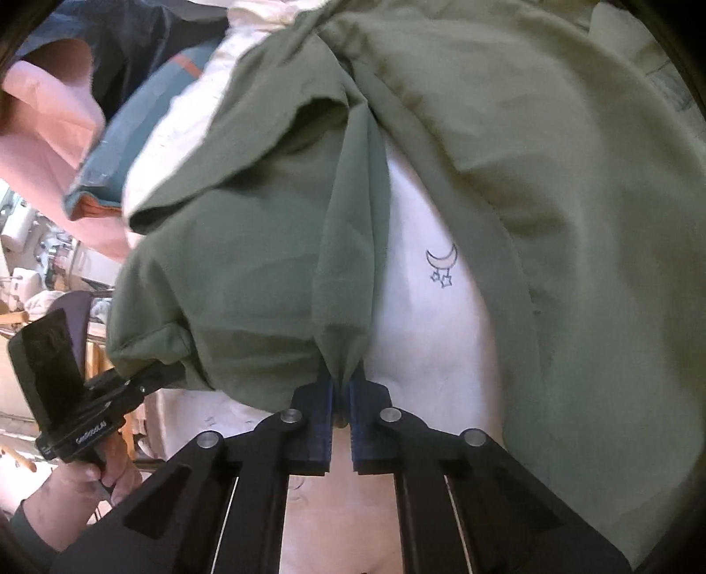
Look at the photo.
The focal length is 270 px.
The direct distance between the surface at (404, 273) and the surface at (506, 315) works out to 2.0 inches.
The depth of the surface at (332, 516) is 4.2 inches.
The scene depth at the surface at (404, 273) is 5.0 inches.
Relative to the camera, the surface at (448, 123) sits at a depth of 4.2 inches.
The surface at (230, 428) lies at roughly 6.0 inches from the camera.
The estimated distance from the surface at (332, 516) to the surface at (230, 428) is 3.4 inches.
